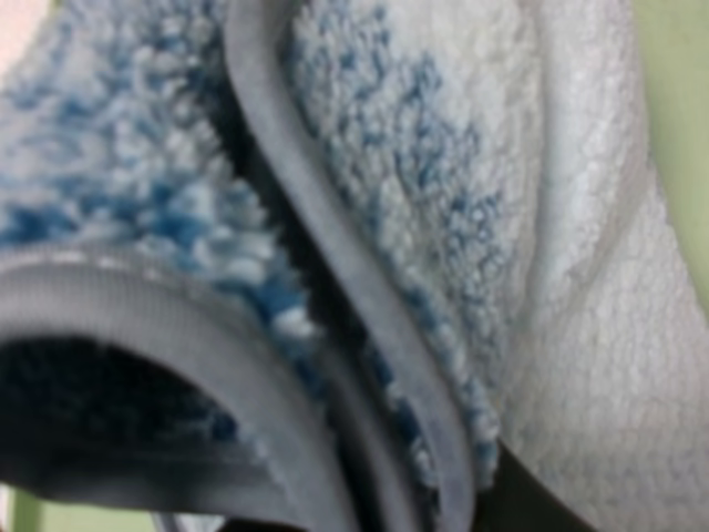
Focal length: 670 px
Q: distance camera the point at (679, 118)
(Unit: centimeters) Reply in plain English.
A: From the viewpoint of this photo, the point at (679, 118) is 24 centimeters away.
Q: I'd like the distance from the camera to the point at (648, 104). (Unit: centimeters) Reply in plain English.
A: Along the camera's viewing axis, the point at (648, 104) is 24 centimeters out.
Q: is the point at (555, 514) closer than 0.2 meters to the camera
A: yes
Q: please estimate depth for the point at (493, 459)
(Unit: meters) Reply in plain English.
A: Measured from the camera, the point at (493, 459) is 0.09 meters away.
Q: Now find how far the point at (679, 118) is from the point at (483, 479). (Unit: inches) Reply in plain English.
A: A straight line from the point at (483, 479) to the point at (679, 118) would be 8 inches long.
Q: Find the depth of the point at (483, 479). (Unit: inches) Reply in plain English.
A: From where the picture was taken, the point at (483, 479) is about 4 inches away.
